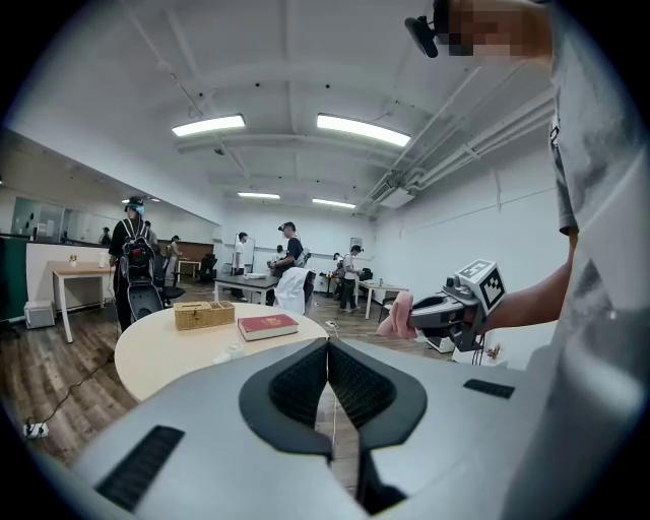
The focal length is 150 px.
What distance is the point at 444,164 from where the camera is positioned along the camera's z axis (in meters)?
1.728

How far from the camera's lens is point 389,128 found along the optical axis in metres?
1.491

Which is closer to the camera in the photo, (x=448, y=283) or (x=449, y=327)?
(x=449, y=327)

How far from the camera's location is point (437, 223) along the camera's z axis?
8.612ft

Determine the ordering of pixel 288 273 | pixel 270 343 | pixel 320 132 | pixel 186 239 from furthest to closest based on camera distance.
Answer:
1. pixel 186 239
2. pixel 320 132
3. pixel 288 273
4. pixel 270 343

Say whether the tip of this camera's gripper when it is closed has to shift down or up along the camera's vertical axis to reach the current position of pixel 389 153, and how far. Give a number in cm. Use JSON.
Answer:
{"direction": "up", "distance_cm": 225.5}

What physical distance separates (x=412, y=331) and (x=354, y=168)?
3995 mm

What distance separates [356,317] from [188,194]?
5362 millimetres

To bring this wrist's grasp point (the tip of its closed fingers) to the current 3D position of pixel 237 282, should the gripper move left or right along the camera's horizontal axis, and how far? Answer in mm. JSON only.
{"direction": "left", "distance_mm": 1185}

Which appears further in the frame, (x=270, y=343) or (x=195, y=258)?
(x=195, y=258)

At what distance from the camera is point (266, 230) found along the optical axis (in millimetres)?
5238

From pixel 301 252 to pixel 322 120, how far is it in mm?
1843

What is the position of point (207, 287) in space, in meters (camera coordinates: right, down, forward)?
(-3.582, 0.755, 4.042)

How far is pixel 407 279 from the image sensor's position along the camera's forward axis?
3.423 m

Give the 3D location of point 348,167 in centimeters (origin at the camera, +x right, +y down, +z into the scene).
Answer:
(60.0, -234.2, 334.1)

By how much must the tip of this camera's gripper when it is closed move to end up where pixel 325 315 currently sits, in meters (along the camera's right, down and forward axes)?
(0.023, 1.099, 3.186)

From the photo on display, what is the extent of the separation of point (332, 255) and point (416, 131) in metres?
4.226

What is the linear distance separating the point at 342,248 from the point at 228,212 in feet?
14.924

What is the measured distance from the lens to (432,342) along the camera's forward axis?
6.597 ft

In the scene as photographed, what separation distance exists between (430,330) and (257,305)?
3.902 feet

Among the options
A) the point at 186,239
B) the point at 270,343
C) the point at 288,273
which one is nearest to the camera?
the point at 270,343

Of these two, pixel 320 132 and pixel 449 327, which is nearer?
pixel 449 327

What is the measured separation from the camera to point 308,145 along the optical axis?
2.701 metres

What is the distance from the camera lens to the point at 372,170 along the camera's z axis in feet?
10.837

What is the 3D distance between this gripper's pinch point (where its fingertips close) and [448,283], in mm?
277

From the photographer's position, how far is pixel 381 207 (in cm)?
496.2

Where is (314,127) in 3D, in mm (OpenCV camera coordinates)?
(-184, -2565, 2329)
